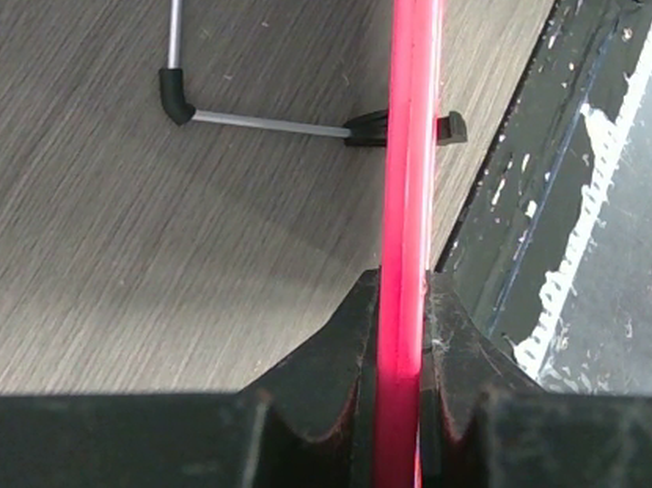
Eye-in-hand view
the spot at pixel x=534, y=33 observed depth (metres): 0.46
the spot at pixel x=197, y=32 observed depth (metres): 0.32
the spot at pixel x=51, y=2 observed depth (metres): 0.29
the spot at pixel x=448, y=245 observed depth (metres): 0.43
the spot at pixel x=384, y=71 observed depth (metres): 0.38
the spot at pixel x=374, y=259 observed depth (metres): 0.39
